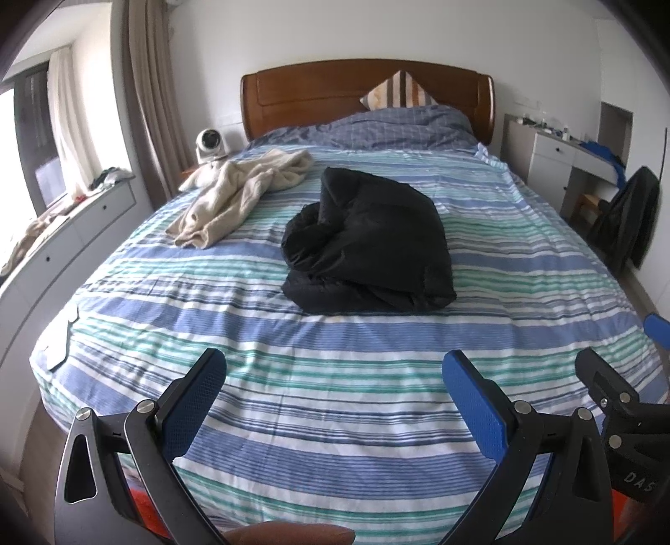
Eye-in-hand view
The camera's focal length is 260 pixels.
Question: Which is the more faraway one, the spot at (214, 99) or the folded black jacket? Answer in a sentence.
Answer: The spot at (214, 99) is deeper.

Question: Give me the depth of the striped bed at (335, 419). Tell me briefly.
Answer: Roughly 26 cm.

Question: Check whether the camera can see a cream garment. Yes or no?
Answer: Yes

